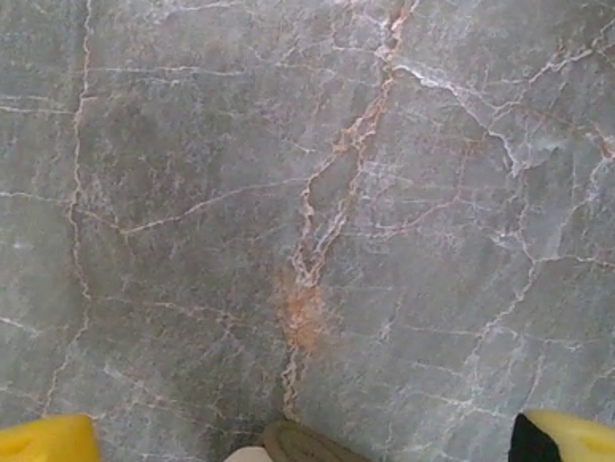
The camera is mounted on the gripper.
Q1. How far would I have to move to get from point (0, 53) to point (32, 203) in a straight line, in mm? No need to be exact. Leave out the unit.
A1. 32

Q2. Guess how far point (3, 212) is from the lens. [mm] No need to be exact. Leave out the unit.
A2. 134

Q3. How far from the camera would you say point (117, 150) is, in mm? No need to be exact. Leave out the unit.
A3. 135

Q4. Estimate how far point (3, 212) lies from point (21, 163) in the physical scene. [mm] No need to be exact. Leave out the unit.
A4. 12

